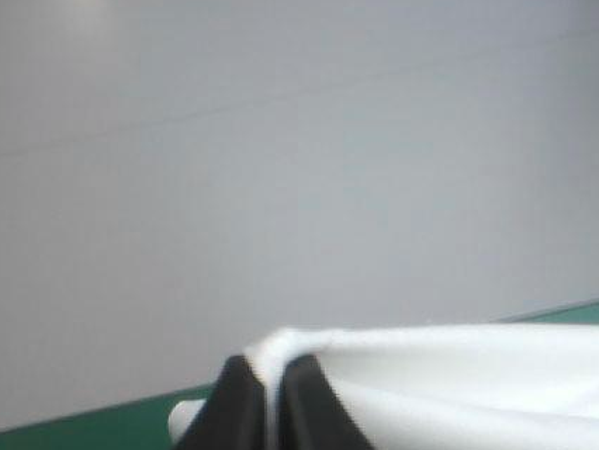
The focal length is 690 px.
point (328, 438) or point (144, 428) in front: Point (328, 438)
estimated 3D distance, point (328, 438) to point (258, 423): 12 millimeters
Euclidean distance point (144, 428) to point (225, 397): 474 millimeters
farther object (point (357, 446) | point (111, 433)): Point (111, 433)
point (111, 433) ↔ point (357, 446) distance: 497 millimeters
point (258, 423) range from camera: 95 millimeters
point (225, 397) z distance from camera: 99 millimeters
